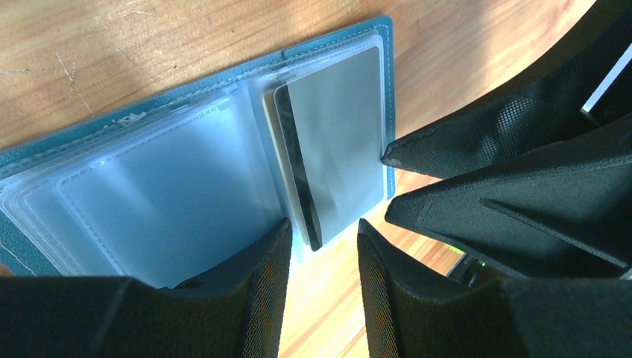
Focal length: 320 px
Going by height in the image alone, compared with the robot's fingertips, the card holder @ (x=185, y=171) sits higher.
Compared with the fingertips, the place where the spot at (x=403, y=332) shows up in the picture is lower.
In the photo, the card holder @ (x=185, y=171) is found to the left of the gripper.
